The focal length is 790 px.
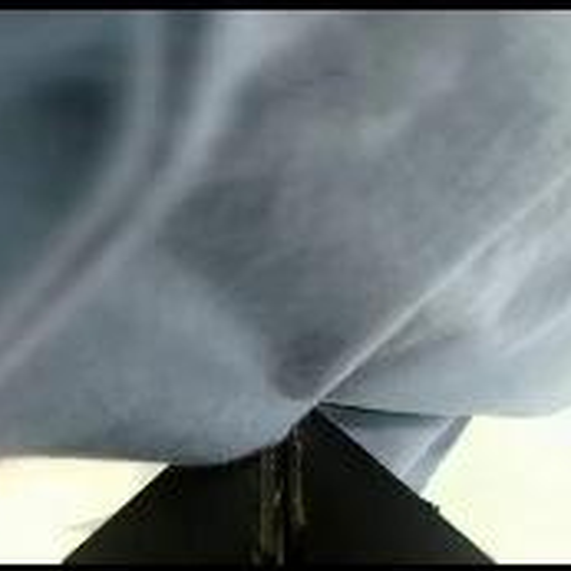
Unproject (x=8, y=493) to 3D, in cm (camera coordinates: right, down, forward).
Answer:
(-5.3, 4.0, 15.0)

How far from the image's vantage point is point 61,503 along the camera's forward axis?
16.0 centimetres

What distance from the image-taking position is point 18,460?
0.487ft

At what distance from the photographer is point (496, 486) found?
0.28 m

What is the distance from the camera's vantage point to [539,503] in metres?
0.32

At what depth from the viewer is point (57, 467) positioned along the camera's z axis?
0.15 metres

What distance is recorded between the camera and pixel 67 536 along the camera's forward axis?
0.16 metres

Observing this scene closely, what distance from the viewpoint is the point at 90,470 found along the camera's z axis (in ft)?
0.52

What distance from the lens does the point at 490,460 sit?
273mm

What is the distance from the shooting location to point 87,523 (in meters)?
0.17
